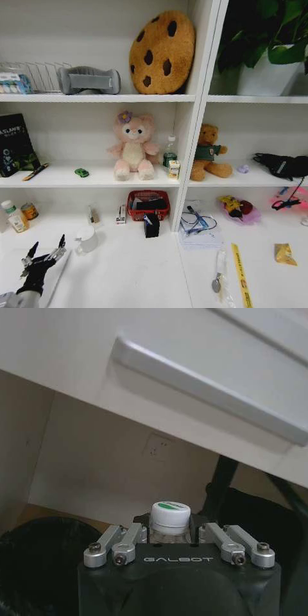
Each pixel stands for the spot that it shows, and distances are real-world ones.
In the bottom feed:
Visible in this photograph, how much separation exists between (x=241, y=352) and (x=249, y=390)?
0.041 metres

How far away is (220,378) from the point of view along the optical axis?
0.251 m

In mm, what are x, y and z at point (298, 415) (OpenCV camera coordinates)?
(162, -52, 277)

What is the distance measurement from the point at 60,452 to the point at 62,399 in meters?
0.163

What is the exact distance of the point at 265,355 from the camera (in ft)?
0.795

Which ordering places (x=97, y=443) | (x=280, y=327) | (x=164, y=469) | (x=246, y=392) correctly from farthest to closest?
1. (x=164, y=469)
2. (x=97, y=443)
3. (x=246, y=392)
4. (x=280, y=327)

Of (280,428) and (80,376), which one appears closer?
(80,376)

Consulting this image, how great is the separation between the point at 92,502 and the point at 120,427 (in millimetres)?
293

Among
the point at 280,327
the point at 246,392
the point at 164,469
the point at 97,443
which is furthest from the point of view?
the point at 164,469

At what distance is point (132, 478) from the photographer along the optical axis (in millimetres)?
838

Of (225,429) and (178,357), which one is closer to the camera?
(178,357)

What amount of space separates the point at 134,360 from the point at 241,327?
102 millimetres

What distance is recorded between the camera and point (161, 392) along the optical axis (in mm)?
252

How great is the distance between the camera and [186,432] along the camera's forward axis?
0.911 feet

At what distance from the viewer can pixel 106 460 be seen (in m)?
0.801

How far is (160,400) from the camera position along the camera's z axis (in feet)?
0.841

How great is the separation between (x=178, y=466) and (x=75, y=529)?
0.386m

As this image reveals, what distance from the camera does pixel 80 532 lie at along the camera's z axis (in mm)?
596

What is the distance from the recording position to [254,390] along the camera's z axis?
10.29 inches

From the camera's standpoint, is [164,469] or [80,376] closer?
[80,376]

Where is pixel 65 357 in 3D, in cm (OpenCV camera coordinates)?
(-7.9, -9.3, 22.3)

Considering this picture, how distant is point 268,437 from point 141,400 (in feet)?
0.500

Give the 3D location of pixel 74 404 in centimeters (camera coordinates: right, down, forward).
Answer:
(-22.8, -16.4, 71.9)
